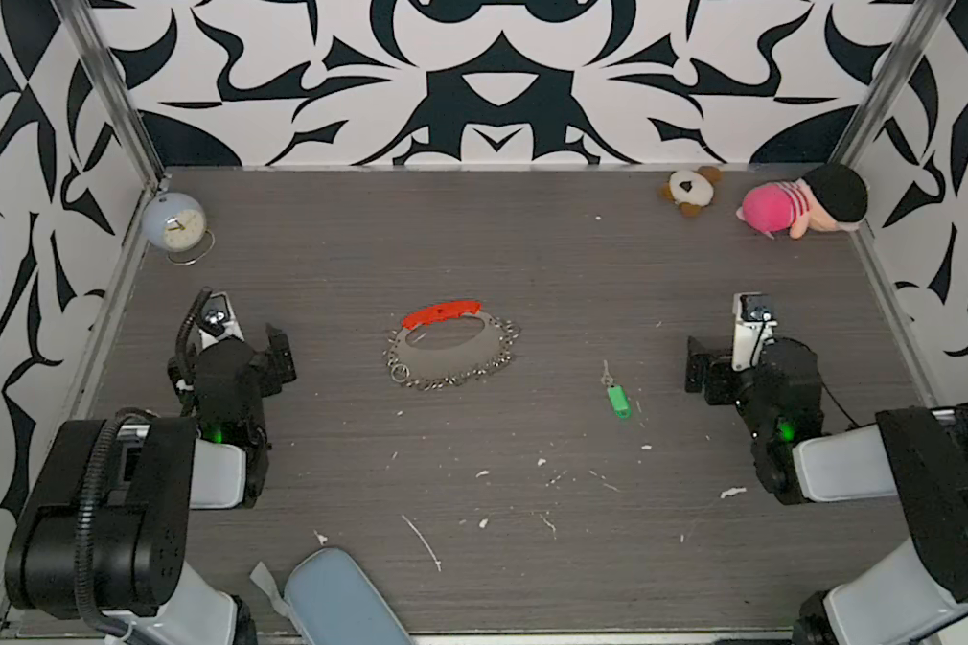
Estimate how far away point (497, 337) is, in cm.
101.2
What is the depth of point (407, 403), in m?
0.970
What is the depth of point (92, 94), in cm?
111.5
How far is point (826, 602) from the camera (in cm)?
66.5
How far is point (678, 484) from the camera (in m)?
0.895
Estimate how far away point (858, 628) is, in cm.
62.6
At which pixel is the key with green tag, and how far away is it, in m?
(618, 398), 0.973 m
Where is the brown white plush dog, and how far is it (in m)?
(690, 192), 1.182 m
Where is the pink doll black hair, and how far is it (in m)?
(830, 196), 1.120 m
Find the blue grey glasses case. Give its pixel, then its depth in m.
(329, 594), 0.787 m
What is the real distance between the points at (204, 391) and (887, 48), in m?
1.086
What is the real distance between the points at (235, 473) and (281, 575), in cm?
18.3
